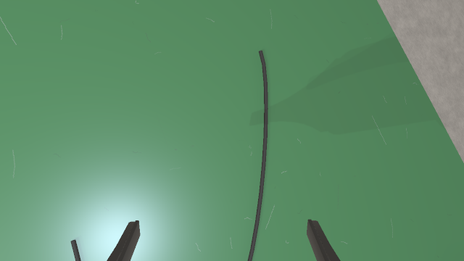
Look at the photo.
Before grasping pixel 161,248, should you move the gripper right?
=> no
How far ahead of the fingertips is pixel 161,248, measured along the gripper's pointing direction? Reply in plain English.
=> Pixel 161,248 is 8.4 cm ahead.
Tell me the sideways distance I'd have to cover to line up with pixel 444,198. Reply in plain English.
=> About 24.4 cm to the right.
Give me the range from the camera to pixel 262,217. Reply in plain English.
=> Somewhere near 29.2 cm.
